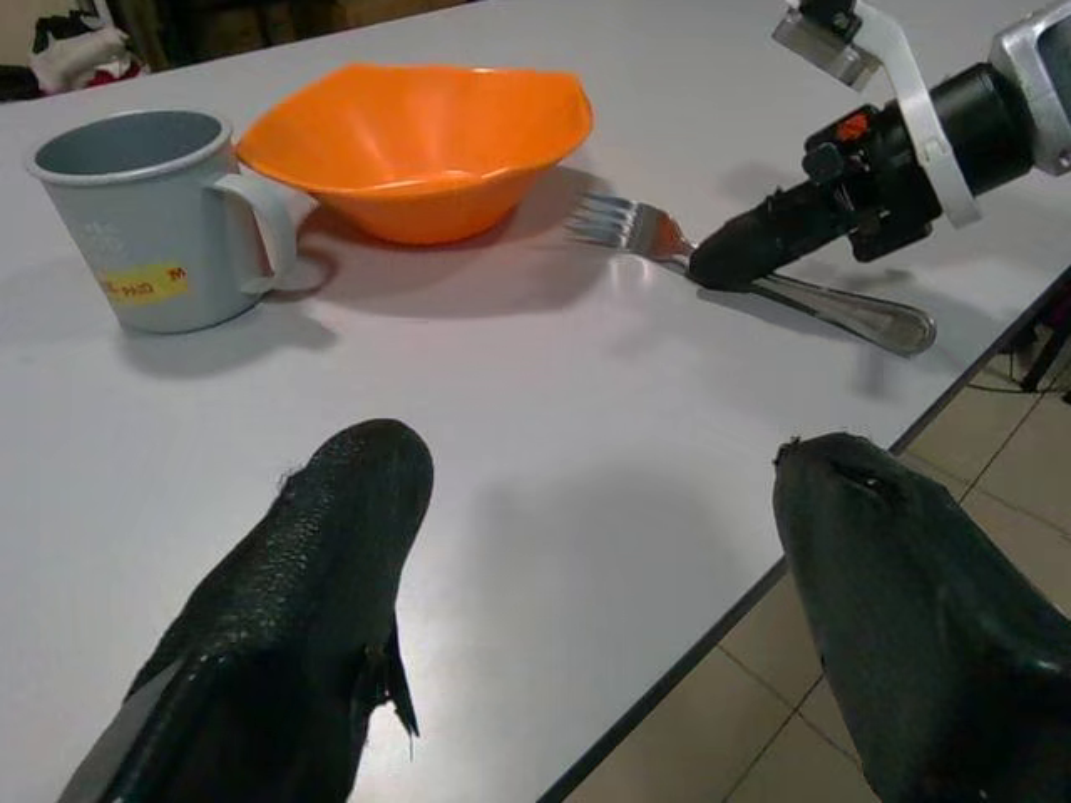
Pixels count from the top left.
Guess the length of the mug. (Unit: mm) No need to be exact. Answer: 104 millimetres
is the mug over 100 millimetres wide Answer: no
